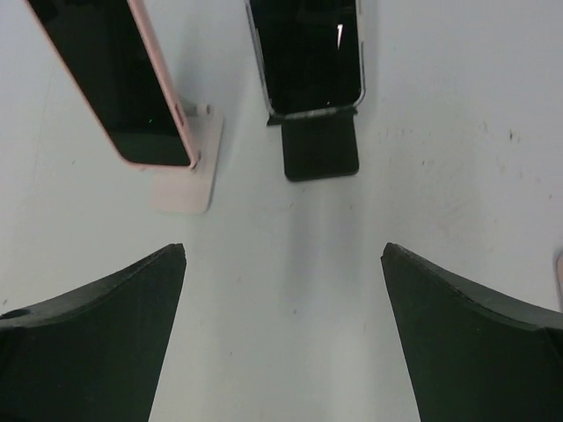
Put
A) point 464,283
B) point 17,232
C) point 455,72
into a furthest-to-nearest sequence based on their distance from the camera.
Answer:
point 17,232, point 455,72, point 464,283

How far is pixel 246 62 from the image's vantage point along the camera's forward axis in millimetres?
368

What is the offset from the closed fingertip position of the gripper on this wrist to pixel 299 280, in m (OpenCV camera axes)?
(0.014, 0.043, 0.161)

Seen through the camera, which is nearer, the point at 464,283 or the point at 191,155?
the point at 464,283

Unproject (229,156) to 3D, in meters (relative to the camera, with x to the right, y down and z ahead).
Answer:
(-0.057, -0.058, 0.348)

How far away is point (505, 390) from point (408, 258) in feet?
0.190

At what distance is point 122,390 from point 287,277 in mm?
223

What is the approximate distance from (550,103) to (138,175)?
401mm

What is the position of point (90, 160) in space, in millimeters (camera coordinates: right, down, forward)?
(-216, -59, 378)

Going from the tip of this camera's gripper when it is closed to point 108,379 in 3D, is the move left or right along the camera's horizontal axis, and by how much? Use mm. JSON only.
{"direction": "left", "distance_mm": 44}

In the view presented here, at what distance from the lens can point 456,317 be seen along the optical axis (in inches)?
3.39

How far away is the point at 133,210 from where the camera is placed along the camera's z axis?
0.355 m

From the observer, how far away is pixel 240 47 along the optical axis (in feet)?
1.225

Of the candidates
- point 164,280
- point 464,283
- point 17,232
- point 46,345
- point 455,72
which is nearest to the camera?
point 46,345

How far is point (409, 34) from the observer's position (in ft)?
1.120

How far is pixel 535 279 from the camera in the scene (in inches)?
10.88

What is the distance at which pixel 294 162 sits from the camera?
0.328m

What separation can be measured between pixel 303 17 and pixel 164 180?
0.676ft

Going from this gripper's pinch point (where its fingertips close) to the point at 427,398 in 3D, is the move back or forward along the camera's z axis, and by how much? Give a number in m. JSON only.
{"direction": "back", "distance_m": 0.044}

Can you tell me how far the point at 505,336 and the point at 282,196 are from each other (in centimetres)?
26.9

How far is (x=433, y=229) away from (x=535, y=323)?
0.810 feet

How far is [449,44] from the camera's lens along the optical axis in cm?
33.2

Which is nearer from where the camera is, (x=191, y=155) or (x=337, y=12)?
(x=337, y=12)

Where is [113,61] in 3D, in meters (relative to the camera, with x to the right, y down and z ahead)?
(-0.115, -0.102, 0.229)

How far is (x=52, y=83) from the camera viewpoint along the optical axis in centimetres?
41.1

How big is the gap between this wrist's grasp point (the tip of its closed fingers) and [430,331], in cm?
6.8

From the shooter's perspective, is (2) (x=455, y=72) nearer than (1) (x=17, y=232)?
Yes
